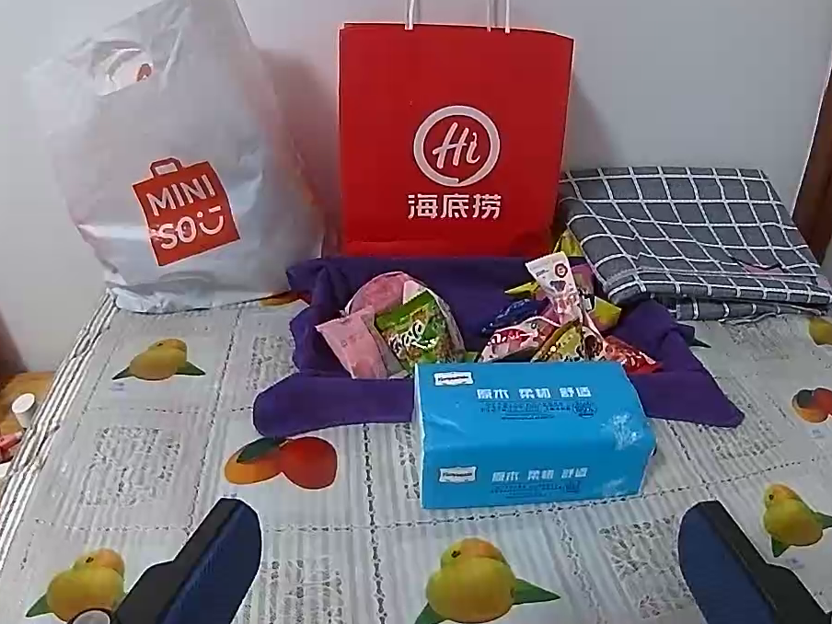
1. Should a person facing the camera turn left to look at the grey plaid cloth @ (707, 241)?
yes
2. Suppose a gap were cut just big enough for the grey plaid cloth @ (707, 241) to drop through. Could the blue tissue pack @ (502, 433) be dropped through it?
yes
3. If the grey plaid cloth @ (707, 241) were tagged 'large' and the blue tissue pack @ (502, 433) tagged 'small', would the tags be wrong?
no
